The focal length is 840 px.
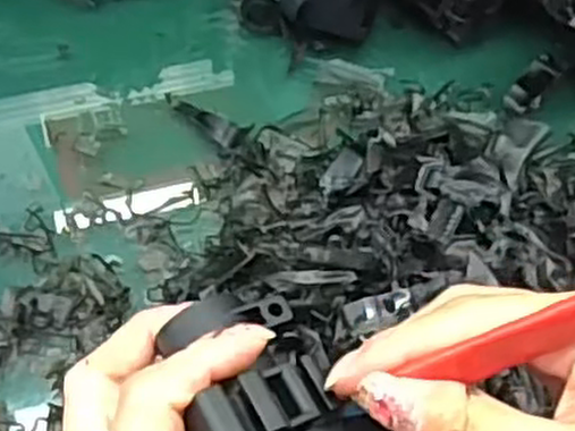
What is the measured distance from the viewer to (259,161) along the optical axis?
395 millimetres

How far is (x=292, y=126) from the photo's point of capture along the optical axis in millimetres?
409

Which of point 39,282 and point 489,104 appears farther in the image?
point 489,104

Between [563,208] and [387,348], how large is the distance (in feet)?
0.59

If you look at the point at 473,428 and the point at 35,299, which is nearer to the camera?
the point at 473,428

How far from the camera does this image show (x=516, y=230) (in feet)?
1.14

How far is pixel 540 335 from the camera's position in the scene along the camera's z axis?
0.690ft

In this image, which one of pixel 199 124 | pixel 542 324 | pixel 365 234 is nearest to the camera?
pixel 542 324

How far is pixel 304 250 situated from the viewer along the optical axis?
1.158 feet

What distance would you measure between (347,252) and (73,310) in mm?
121

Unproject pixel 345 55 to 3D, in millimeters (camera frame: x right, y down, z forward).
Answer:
(30, -84, 436)

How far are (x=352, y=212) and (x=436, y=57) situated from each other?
11.8 cm

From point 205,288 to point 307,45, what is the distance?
148 mm

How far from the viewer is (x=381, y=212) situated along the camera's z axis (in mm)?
356

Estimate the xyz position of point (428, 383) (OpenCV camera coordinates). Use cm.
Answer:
(3.6, 4.3, 21.9)

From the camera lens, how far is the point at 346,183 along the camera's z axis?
37.0 cm

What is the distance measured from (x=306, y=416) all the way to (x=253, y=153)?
0.605ft

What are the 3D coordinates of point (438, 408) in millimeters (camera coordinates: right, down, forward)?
(38, 49, 217)

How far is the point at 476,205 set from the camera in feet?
1.13

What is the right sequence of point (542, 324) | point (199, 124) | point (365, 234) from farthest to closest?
1. point (199, 124)
2. point (365, 234)
3. point (542, 324)

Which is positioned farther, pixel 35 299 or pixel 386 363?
pixel 35 299

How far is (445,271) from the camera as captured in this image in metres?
0.34

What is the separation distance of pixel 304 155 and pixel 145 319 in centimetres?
15.2
